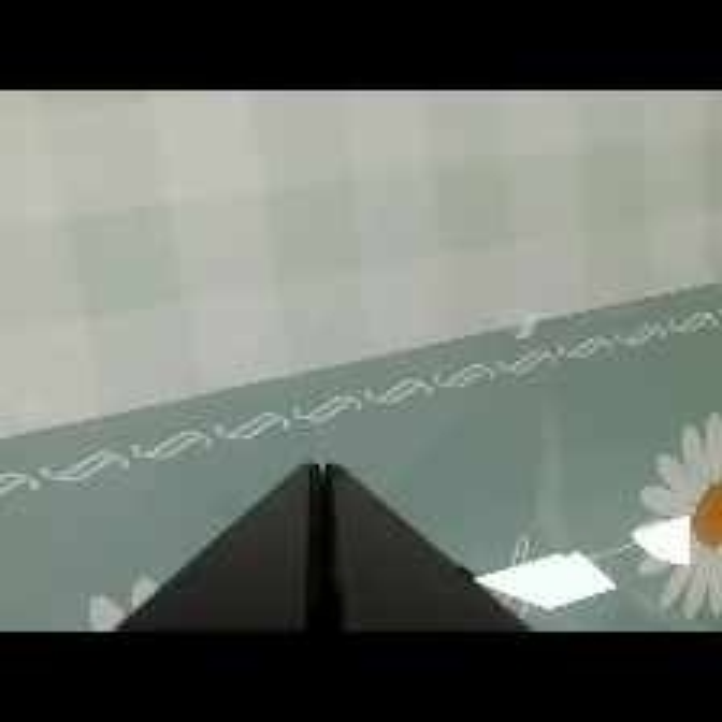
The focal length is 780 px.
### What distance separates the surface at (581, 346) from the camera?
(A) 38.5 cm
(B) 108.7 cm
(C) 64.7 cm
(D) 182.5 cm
A

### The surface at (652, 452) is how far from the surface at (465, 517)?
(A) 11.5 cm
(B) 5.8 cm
A

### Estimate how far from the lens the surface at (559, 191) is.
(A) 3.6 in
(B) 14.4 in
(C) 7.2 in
B

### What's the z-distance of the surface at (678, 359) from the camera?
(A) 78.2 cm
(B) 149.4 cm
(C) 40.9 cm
C

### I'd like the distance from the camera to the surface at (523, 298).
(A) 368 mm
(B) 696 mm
A

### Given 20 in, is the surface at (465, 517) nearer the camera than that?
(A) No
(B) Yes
B

